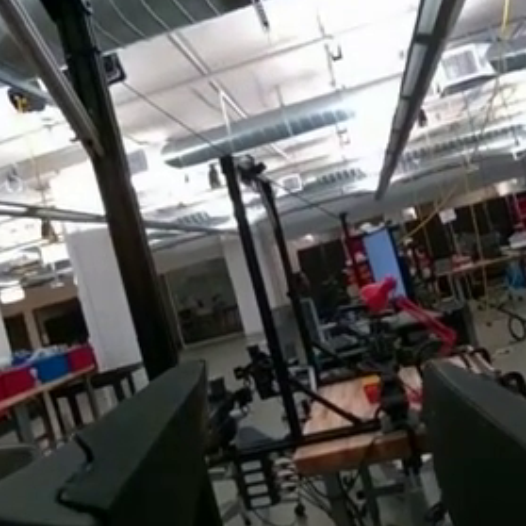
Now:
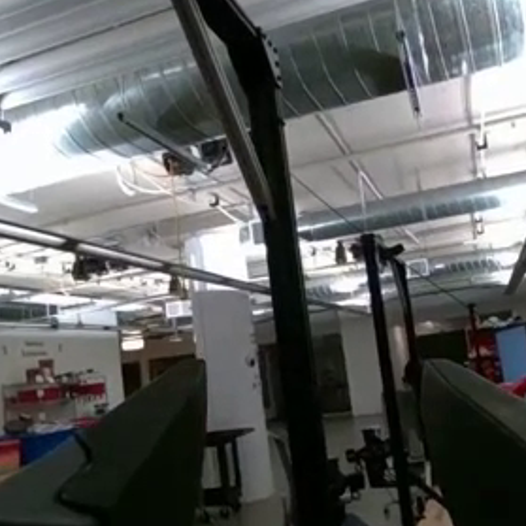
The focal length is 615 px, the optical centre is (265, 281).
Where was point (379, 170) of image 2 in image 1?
[240, 89]
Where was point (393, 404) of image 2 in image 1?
[269, 320]
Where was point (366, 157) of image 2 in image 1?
[225, 76]
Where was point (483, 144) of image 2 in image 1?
[338, 54]
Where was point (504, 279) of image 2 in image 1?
[372, 186]
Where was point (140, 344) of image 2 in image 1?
[20, 294]
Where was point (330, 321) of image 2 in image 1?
[212, 246]
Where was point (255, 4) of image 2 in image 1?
out of view
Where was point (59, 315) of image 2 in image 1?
out of view
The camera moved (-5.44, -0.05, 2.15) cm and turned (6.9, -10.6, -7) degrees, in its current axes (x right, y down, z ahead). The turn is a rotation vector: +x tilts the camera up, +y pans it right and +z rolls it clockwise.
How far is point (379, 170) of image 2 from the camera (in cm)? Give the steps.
In image 1: (240, 89)
Lens distortion: small
With the camera's turn undone = (240, 89) rotated by (-6.9, 10.6, 7) degrees = (372, 171)
Shift in x = 372 - 379 = -7 px, too small to triangulate
Estimated depth ≈ 500.3 cm
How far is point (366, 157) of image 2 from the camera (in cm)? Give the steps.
In image 1: (225, 76)
Lens distortion: small
With the camera's turn undone = (225, 76) rotated by (-6.9, 10.6, 7) degrees = (359, 158)
Shift in x = 359 - 366 = -7 px, too small to triangulate
Estimated depth ≈ 473.1 cm
